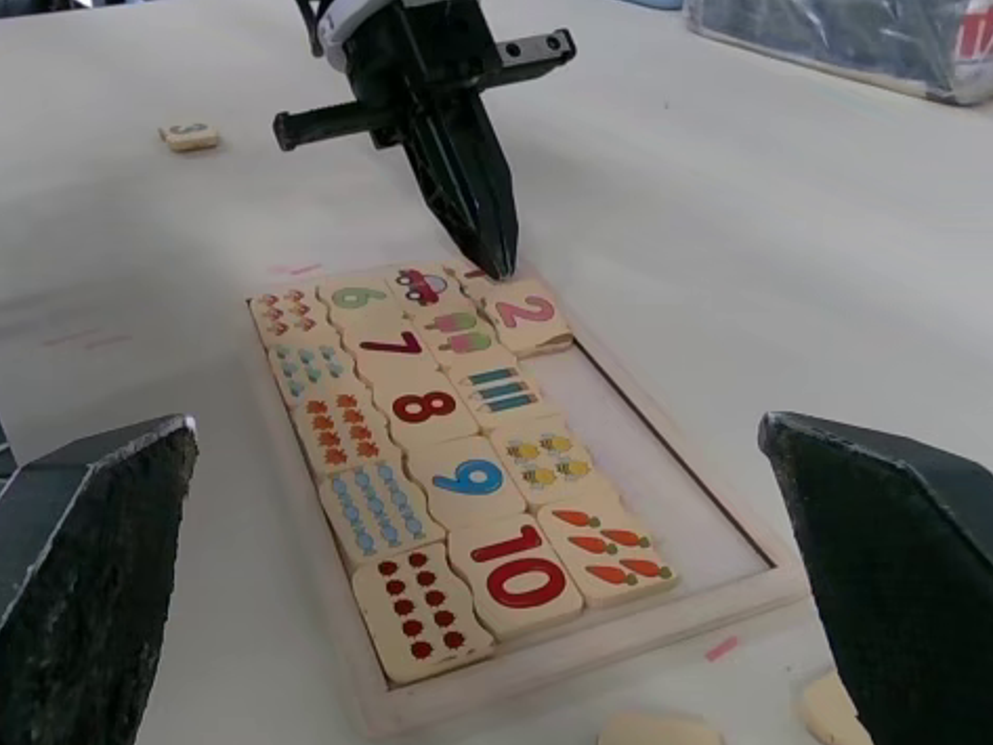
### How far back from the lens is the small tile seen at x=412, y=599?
0.215 metres.

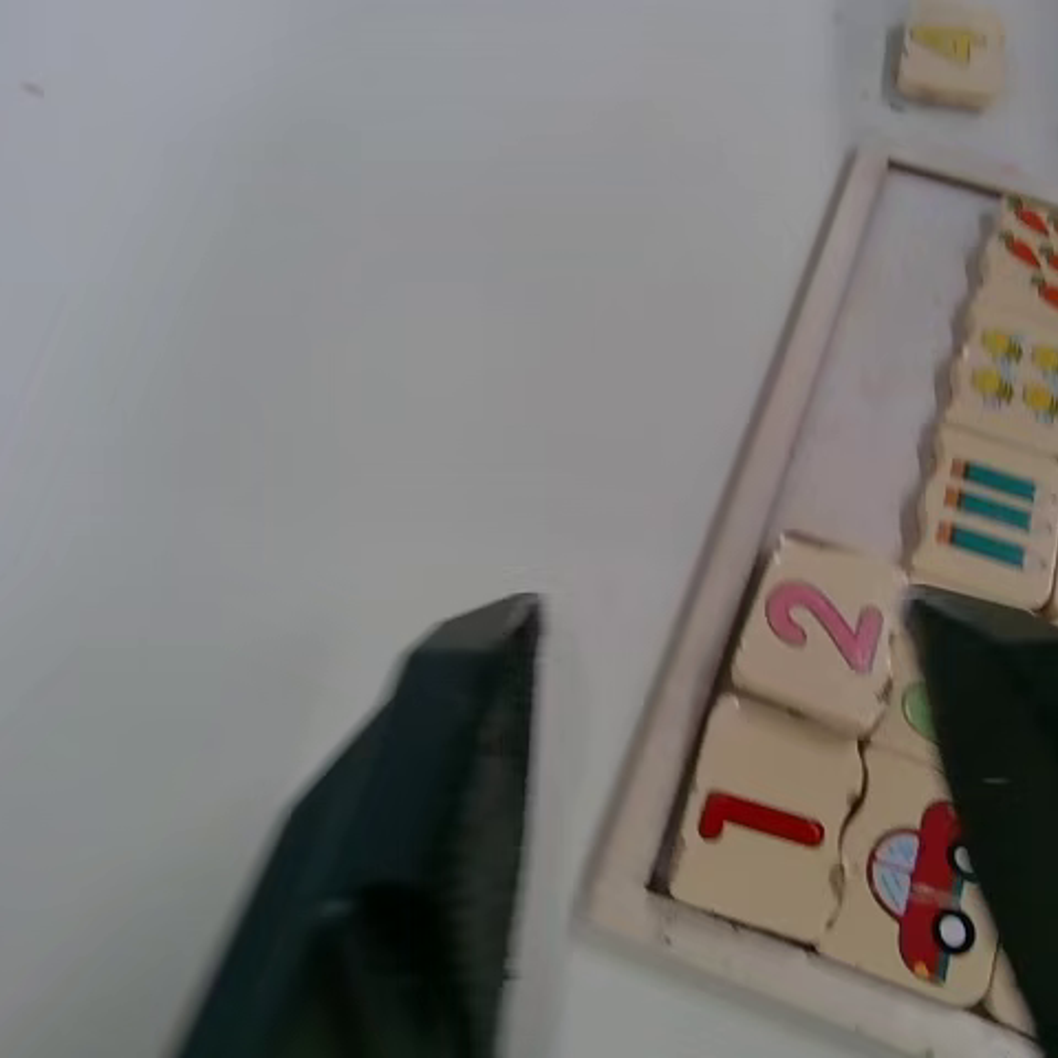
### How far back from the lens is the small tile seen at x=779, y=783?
0.148 metres.

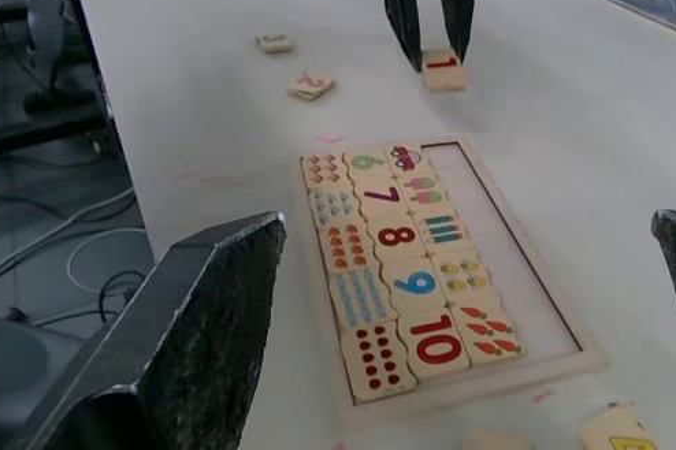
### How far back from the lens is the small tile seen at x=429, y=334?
0.257 metres.

